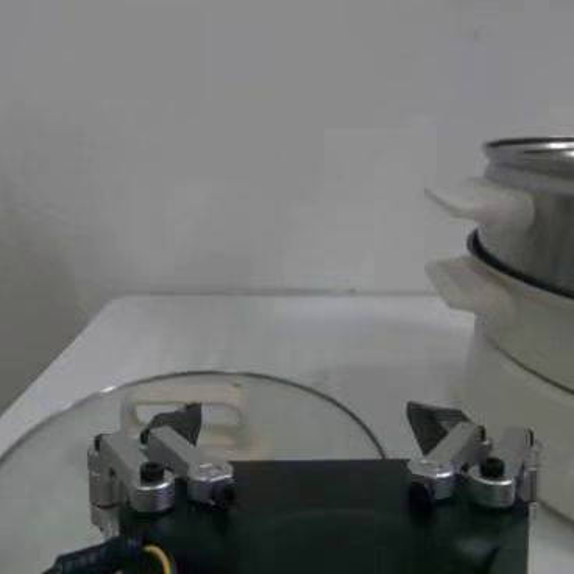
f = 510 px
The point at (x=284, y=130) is 0.21 metres above the table.
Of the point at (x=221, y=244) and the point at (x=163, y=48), the point at (x=163, y=48) is higher.
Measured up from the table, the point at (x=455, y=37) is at 0.32 metres.
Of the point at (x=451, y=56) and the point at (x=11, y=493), the point at (x=451, y=56) is higher.
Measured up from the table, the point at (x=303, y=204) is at 0.12 metres.
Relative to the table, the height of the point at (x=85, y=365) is 0.00 metres.
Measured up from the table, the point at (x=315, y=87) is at 0.26 metres.
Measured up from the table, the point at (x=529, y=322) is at 0.13 metres.
